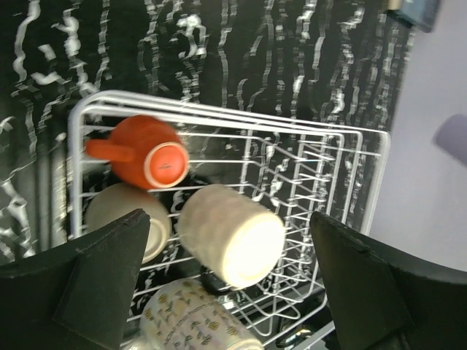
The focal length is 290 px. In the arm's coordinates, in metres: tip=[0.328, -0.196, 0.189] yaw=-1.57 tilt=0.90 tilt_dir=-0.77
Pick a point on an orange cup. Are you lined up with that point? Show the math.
Orange cup: pixel (144, 151)
Spot straight below the gripper: (149, 176)
Offset right in the image: about -0.001 m
Offset up in the image: about 0.019 m
Image right, in the arm's axes = (cos(yaw), sin(yaw)) = (cos(-1.57), sin(-1.57)) = (0.001, -1.000)
Image up, in the arm's axes = (-sin(yaw), cos(yaw)) = (1.000, 0.001)
Move = offset right * image right + offset up * image up = -0.001 * (0.001, -1.000) + 0.019 * (1.000, 0.001) = (0.019, 0.001) m
New position = tip + move = (0.328, -0.196) + (0.019, 0.001) = (0.347, -0.195) m
Distance to move = sqrt(0.019^2 + 0.001^2) = 0.019 m
Lined up (within 0.02 m)? 0.019 < 0.02, so yes
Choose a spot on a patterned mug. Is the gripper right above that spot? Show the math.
Patterned mug: pixel (182, 317)
Spot straight below the gripper: (149, 176)
Offset right in the image: about 0.027 m
Offset up in the image: about -0.153 m
Image right, in the arm's axes = (cos(yaw), sin(yaw)) = (cos(-1.57), sin(-1.57)) = (0.001, -1.000)
Image up, in the arm's axes = (-sin(yaw), cos(yaw)) = (1.000, 0.001)
Move = offset right * image right + offset up * image up = 0.027 * (0.001, -1.000) + (-0.153) * (1.000, 0.001) = (-0.153, -0.027) m
New position = tip + move = (0.328, -0.196) + (-0.153, -0.027) = (0.175, -0.223) m
Distance to move = sqrt((-0.153)^2 + (-0.027)^2) = 0.155 m
Lined up (within 0.02 m)? 0.155 >= 0.02, so no
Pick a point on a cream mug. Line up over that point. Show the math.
Cream mug: pixel (234, 236)
Spot straight below the gripper: (149, 176)
Offset right in the image: about 0.063 m
Offset up in the image: about -0.061 m
Image right, in the arm's axes = (cos(yaw), sin(yaw)) = (cos(-1.57), sin(-1.57)) = (0.001, -1.000)
Image up, in the arm's axes = (-sin(yaw), cos(yaw)) = (1.000, 0.001)
Move = offset right * image right + offset up * image up = 0.063 * (0.001, -1.000) + (-0.061) * (1.000, 0.001) = (-0.061, -0.063) m
New position = tip + move = (0.328, -0.196) + (-0.061, -0.063) = (0.267, -0.259) m
Distance to move = sqrt((-0.061)^2 + (-0.063)^2) = 0.088 m
Lined up before moving (within 0.02 m)? 0.088 >= 0.02, so no
